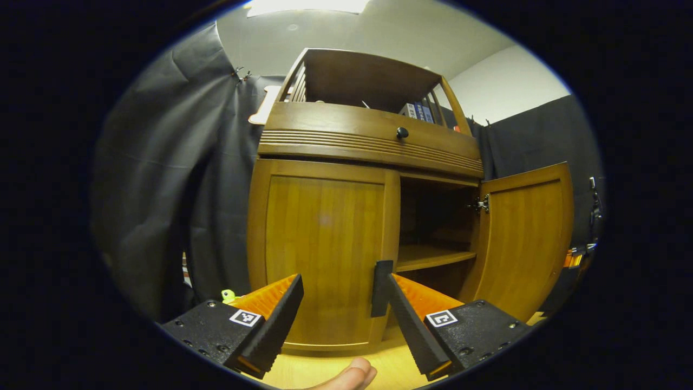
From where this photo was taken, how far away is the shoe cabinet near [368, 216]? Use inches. 11.8
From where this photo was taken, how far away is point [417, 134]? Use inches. 13.3
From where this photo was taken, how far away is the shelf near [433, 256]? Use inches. 14.2
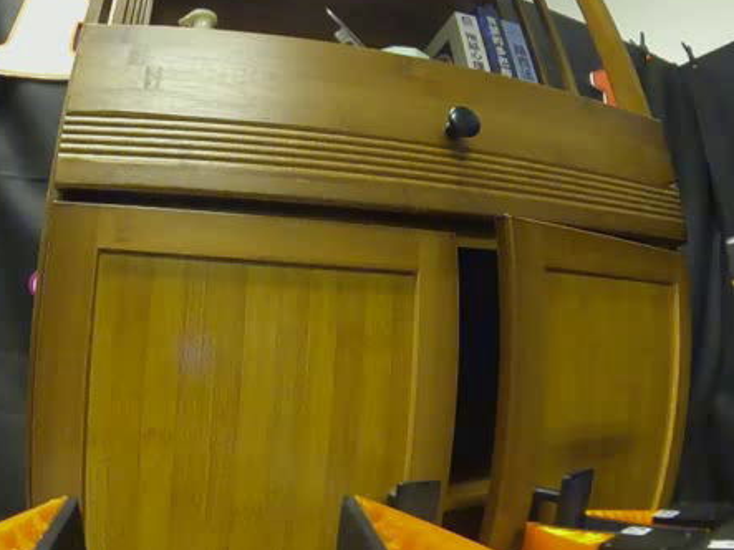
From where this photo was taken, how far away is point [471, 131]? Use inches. 14.3
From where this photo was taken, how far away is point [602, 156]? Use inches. 17.0
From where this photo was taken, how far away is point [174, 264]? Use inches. 11.6
